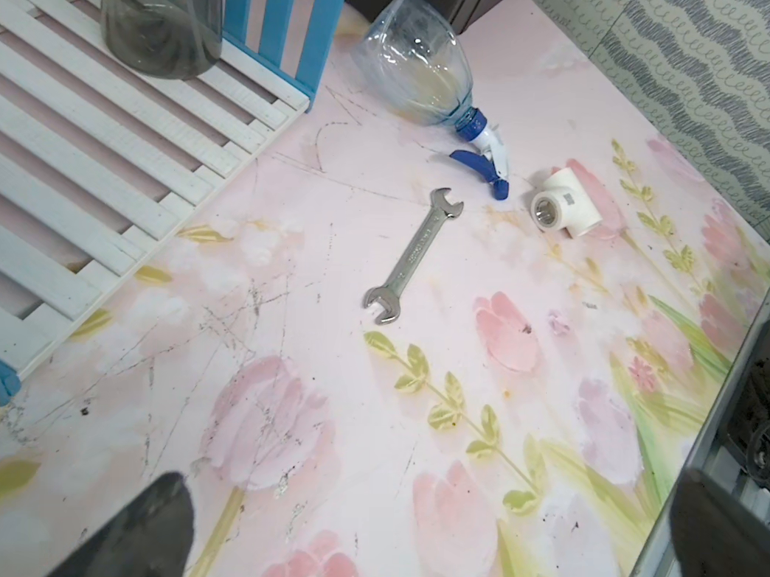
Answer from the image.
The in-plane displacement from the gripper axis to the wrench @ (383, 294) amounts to 1.4 in to the left and 5.1 in down.
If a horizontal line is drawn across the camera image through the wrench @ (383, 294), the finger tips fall below it.
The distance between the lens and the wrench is 14.8 in.
